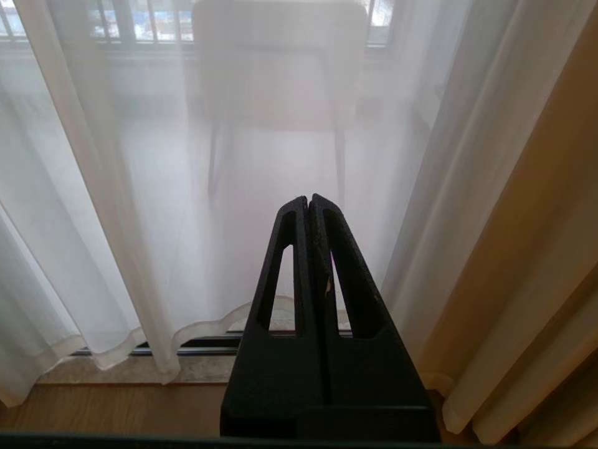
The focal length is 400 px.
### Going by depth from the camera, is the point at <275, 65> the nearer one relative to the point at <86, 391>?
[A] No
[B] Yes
B

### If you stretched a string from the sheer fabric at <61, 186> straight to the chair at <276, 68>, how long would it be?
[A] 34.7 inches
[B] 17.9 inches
B

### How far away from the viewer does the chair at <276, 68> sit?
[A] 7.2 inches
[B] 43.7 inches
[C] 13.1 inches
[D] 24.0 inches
D

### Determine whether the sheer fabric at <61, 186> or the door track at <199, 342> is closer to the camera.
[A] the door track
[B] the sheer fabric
B

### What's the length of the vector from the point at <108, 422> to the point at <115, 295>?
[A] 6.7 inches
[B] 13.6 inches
B

